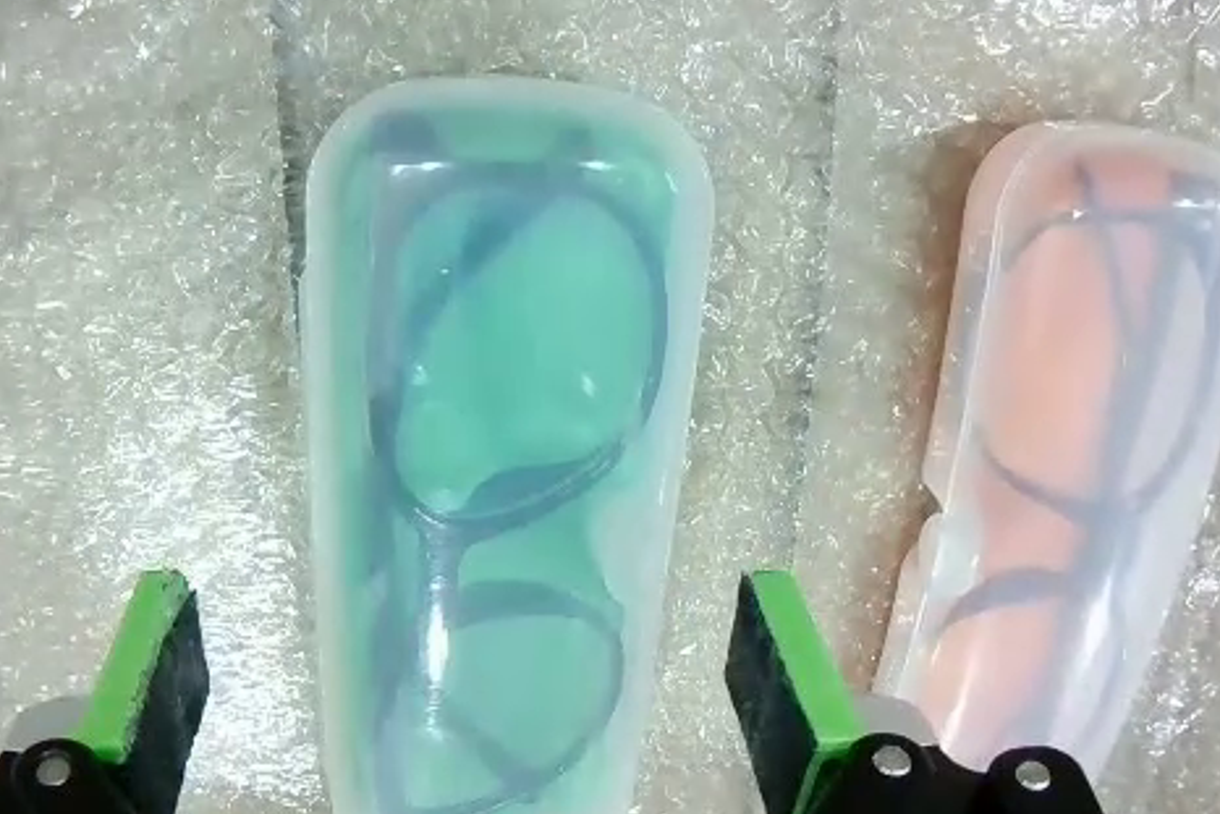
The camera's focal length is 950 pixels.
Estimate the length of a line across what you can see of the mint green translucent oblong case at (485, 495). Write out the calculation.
Physical size ≈ 6.7 cm
Edges: (313, 486), (673, 505)
Size in the image = √((673 − 313)² + (505 − 486)²) = 361 px
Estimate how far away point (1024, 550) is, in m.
0.165
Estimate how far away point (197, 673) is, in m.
0.124
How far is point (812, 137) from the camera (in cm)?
15.7
